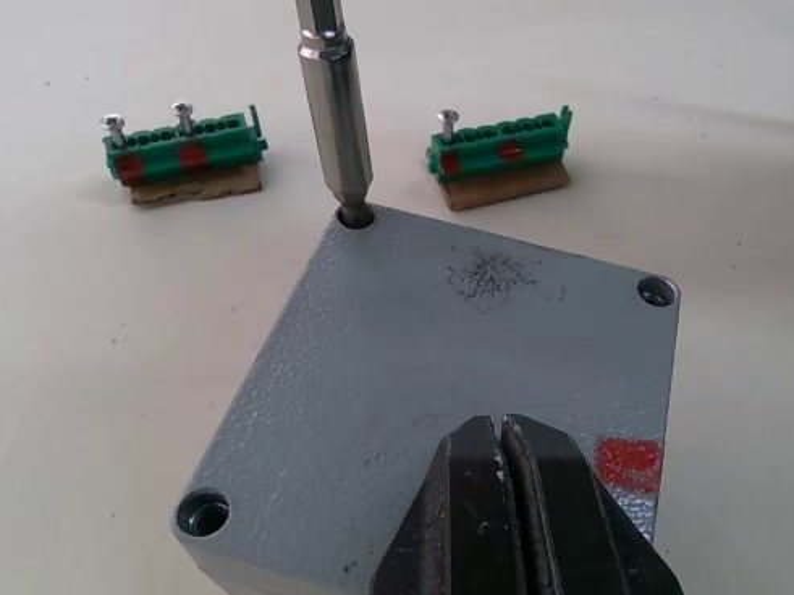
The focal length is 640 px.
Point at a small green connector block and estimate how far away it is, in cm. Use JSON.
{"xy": [519, 144], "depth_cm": 20.9}
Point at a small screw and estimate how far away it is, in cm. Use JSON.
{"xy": [447, 117], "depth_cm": 19.8}
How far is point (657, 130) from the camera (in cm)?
23.7
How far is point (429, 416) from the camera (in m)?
0.109
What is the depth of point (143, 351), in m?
0.175
